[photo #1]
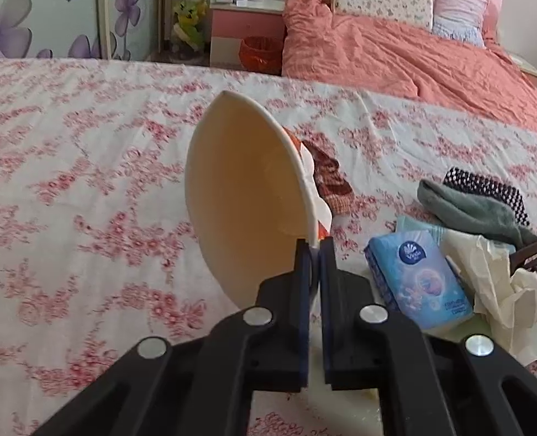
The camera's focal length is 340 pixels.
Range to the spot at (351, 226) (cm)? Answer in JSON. {"answer_cm": 25.8}
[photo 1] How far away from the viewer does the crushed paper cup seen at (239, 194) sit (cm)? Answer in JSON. {"answer_cm": 15.6}
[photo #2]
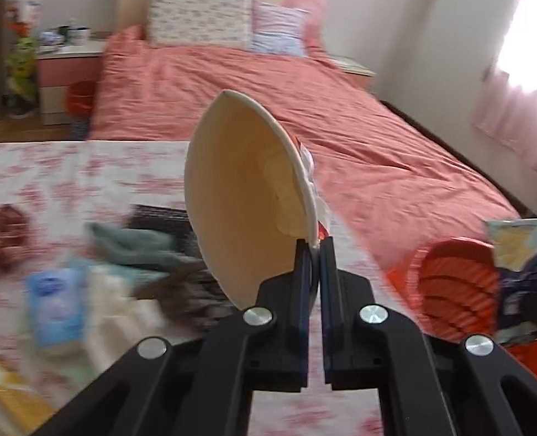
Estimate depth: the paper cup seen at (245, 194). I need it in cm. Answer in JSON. {"answer_cm": 15.6}
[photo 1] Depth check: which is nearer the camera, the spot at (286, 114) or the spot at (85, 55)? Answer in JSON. {"answer": "spot at (286, 114)"}
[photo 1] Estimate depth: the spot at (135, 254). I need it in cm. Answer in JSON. {"answer_cm": 22.2}
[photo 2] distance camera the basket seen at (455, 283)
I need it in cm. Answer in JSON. {"answer_cm": 50.2}
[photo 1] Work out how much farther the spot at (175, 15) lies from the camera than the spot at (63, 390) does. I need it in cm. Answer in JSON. {"answer_cm": 167.8}
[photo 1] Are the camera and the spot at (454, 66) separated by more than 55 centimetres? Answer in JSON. {"answer": true}
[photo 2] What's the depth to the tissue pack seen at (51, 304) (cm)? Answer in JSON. {"answer_cm": 23.2}
